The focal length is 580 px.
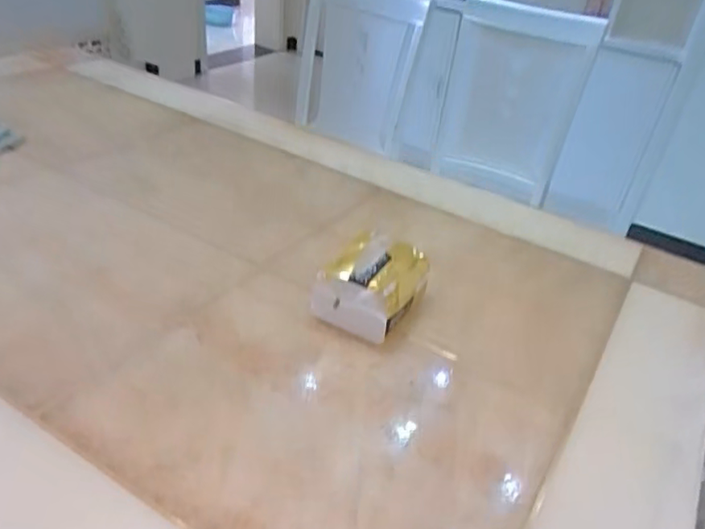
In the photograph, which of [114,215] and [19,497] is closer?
[19,497]

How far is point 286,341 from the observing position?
0.631 metres

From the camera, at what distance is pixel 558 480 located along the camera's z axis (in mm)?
503

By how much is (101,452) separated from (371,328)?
0.939 ft

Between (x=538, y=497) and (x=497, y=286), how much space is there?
13.24 inches

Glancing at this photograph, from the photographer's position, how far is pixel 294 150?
1059mm

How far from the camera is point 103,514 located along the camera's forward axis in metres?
0.445

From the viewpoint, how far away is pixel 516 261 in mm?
856

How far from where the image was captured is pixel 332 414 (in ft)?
1.825

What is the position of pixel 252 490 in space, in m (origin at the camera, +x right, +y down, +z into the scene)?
(-0.082, 0.187, 0.478)

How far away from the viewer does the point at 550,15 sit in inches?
75.69

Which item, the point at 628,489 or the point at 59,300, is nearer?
the point at 628,489

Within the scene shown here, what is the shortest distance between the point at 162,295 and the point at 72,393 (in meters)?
0.157

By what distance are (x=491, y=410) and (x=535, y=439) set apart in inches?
1.95

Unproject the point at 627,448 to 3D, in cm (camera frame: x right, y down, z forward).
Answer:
(26.4, 17.7, 54.7)

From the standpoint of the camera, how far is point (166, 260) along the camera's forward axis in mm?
746

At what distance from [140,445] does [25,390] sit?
135 mm

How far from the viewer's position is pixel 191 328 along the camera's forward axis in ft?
2.032

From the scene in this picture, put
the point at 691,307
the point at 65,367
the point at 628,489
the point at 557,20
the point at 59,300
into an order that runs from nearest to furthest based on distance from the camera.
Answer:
1. the point at 628,489
2. the point at 65,367
3. the point at 59,300
4. the point at 691,307
5. the point at 557,20

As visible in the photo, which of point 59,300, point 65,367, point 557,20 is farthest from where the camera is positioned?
point 557,20

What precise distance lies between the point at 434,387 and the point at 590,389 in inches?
6.76

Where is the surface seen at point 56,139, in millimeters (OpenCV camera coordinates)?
(-518, -218, 1049)

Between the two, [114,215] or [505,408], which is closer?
[505,408]
